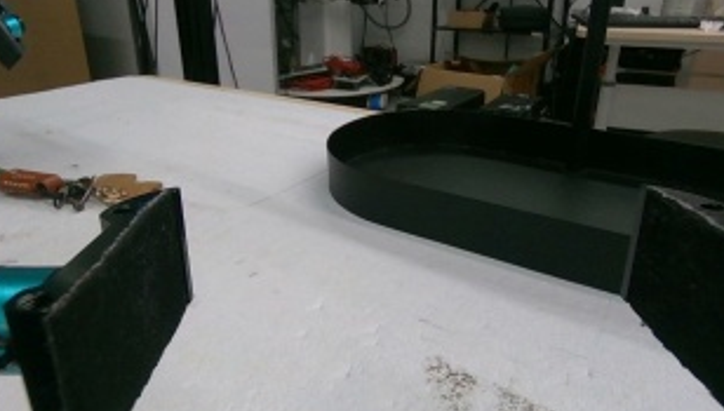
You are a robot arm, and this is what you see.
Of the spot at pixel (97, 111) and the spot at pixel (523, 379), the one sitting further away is the spot at pixel (97, 111).
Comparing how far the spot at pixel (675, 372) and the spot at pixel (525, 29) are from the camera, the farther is the spot at pixel (525, 29).
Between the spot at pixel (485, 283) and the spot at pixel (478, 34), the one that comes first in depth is the spot at pixel (485, 283).
